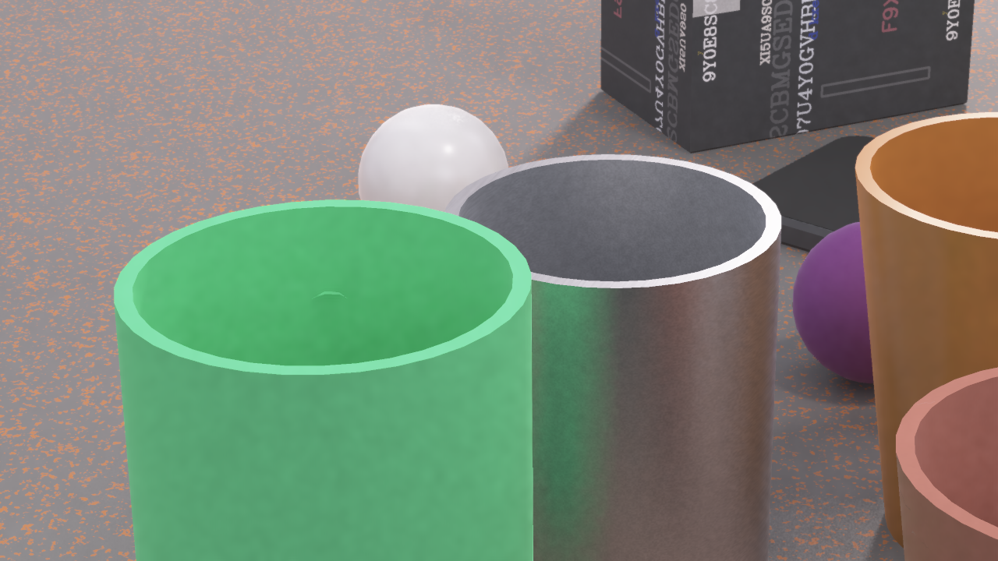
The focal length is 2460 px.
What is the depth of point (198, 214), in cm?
69.5
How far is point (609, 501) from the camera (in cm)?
47.9
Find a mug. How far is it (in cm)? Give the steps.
Location: (334, 428)
Edges: (121, 380), (531, 380)
Apparent span = 531 − 121 = 410 px
True span ≈ 6.6 cm
Distance from the camera = focal length × true span ÷ apparent span = 2460 × 6.6 ÷ 410 = 39.6 cm
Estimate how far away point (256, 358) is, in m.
0.44
